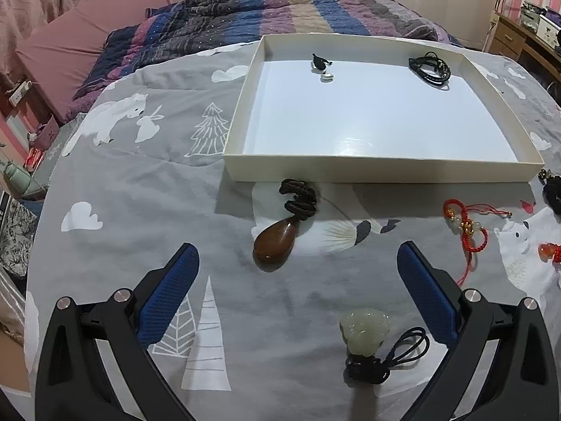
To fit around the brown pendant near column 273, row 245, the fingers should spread 24 mm.
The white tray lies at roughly 237 mm from the camera.
